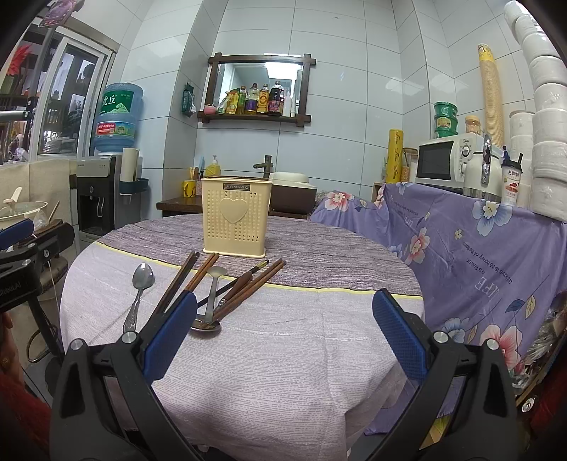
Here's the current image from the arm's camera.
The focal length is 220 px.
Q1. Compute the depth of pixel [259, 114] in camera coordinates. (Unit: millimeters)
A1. 1275 mm

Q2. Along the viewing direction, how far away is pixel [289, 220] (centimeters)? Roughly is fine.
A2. 83 cm

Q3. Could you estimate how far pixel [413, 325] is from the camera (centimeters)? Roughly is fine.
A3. 7 cm

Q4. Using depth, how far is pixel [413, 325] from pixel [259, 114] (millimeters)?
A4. 1453 mm

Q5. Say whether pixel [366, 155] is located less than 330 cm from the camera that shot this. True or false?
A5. true

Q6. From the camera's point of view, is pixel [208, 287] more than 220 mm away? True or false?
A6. true

